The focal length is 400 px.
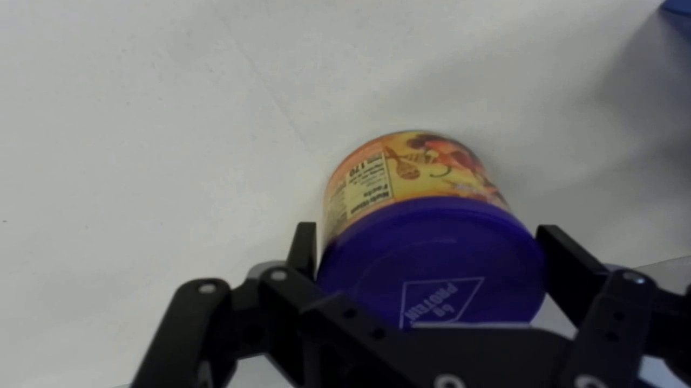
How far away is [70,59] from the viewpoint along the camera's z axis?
0.519 feet

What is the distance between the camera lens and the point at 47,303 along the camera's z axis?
0.24 meters

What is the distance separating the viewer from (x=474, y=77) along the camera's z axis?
16.6 centimetres

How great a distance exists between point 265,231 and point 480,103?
0.405ft

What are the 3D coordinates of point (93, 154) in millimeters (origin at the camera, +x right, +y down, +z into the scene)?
(-117, -19, 183)

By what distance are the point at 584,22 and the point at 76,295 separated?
294 mm

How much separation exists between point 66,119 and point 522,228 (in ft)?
0.63

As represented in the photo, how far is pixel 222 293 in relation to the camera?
0.10m

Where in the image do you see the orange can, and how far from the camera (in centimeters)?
(431, 231), 13.4 centimeters

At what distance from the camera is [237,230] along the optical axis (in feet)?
0.69

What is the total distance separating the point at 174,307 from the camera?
0.10 meters

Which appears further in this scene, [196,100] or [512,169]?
[512,169]

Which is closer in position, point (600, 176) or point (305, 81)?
point (305, 81)

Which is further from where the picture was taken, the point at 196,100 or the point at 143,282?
the point at 143,282

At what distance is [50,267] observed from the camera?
22.1 centimetres

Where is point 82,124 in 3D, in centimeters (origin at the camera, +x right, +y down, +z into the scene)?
(-11.6, -3.1, 17.4)

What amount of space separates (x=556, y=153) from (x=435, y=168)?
0.246ft

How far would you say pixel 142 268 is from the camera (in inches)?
8.79
